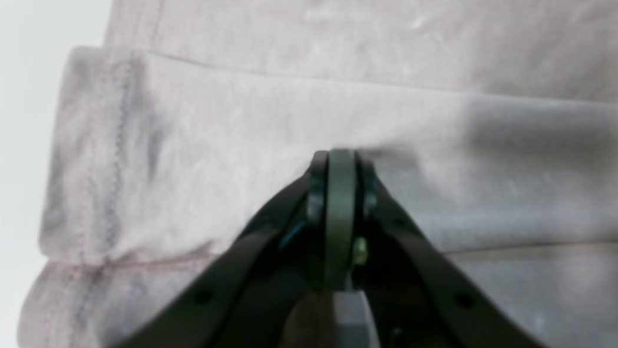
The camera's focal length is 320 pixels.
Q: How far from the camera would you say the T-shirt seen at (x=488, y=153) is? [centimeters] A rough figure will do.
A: Its depth is about 14 cm.
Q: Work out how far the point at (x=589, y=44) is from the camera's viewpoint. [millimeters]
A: Somewhere near 142 mm.
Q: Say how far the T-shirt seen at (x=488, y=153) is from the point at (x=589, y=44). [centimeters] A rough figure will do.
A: Close to 7 cm.
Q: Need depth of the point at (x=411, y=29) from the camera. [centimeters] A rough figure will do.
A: About 15 cm.
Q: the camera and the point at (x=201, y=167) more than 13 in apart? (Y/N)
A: N
